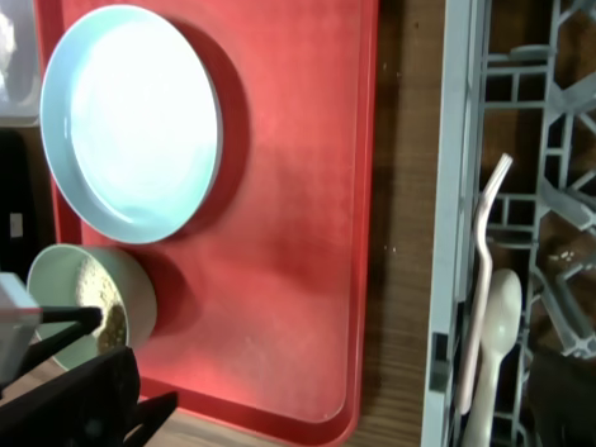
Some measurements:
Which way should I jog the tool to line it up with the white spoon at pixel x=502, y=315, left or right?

Looks like right.

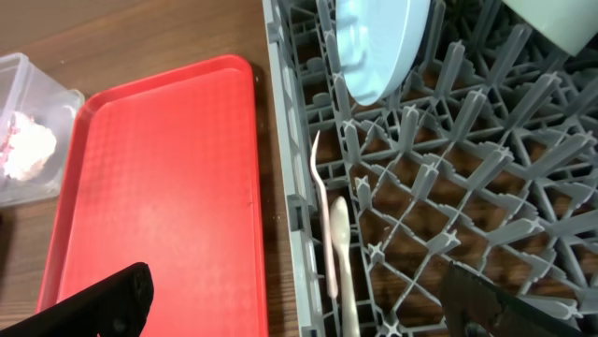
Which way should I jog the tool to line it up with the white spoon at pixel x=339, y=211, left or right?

Looks like right.

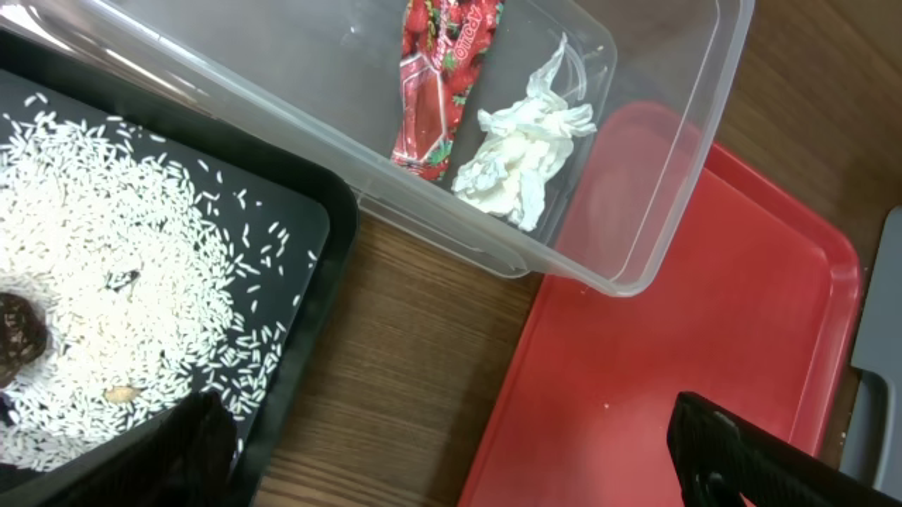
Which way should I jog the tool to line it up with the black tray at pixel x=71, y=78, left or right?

Looks like left.

